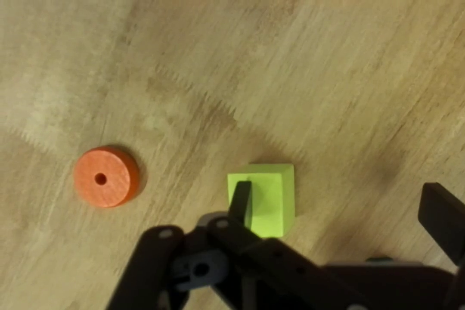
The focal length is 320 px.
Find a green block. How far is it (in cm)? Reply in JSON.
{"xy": [270, 177], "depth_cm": 15.8}
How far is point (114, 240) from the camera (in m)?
0.20
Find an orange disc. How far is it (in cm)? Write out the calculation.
Position in the image: (106, 175)
Edges: (74, 177), (139, 177)
Size in pixels = 139 - 74 = 65 px
Actual size ≈ 3.8 cm
Distance from the camera = focal length * actual size / size in pixels = 320 * 3.8 / 65 = 18.7 cm
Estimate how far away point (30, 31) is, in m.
0.19
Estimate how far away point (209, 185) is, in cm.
19.2
